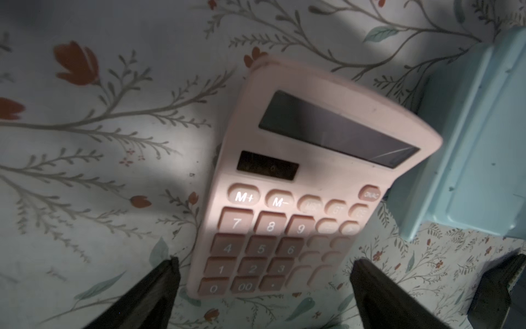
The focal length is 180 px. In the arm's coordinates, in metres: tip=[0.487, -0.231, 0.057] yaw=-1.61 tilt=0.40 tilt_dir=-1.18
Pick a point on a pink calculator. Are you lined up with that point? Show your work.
Pink calculator: at (298, 176)
Spot straight below the gripper: (252, 245)
Gap right in the image ≈ 0.025 m
Gap up in the image ≈ 0.041 m
Image right, in the arm's axes = (cos(yaw), sin(yaw)) = (cos(-1.61), sin(-1.61)) = (-0.039, -0.999)
Image up, in the arm's axes = (-sin(yaw), cos(yaw)) = (0.999, -0.039)
Move = gap right × image right + gap up × image up = 0.025 × (-0.039, -0.999) + 0.041 × (0.999, -0.039) = (0.040, -0.027) m
Target = tip + move = (0.487, -0.231) + (0.040, -0.027) = (0.527, -0.258) m
Distance to move = √(0.040² + (-0.027)²) = 0.048 m
Lined up (within 0.02 m)? 0.048 ≥ 0.02, so no
